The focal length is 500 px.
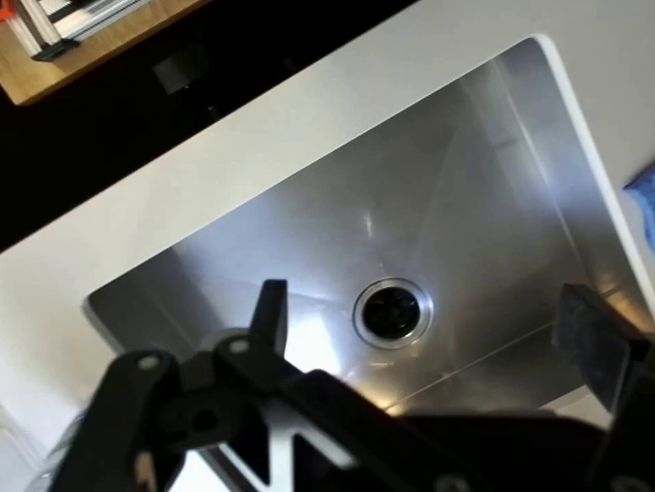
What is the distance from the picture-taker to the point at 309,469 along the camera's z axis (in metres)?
0.10

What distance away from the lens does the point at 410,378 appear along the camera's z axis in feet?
2.56

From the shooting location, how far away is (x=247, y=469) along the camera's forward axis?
0.11 meters

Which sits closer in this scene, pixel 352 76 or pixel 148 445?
pixel 148 445

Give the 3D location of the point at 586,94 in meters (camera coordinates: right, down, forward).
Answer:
(0.258, -0.151, 0.500)

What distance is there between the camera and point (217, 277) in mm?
713

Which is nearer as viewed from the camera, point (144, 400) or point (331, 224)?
point (144, 400)

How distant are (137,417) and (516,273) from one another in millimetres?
722

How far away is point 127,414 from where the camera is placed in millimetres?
90

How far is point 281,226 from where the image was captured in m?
0.70

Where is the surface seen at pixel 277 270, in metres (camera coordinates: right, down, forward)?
(-0.072, 0.036, 0.717)

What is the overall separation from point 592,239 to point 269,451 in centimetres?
66.0

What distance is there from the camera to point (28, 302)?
1.744ft

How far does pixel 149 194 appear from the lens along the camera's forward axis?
49.9 centimetres

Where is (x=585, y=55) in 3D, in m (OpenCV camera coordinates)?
(0.251, -0.186, 0.489)

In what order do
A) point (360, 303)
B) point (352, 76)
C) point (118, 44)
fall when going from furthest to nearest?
point (360, 303) → point (118, 44) → point (352, 76)

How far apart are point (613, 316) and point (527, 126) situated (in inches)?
23.02

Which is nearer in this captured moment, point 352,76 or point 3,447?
point 352,76

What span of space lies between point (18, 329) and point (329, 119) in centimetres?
40.0

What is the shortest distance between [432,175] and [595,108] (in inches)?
8.93

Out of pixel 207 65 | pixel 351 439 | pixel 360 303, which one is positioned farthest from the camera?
pixel 207 65

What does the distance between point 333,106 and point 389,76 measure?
0.06 metres

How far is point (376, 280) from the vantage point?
734 mm
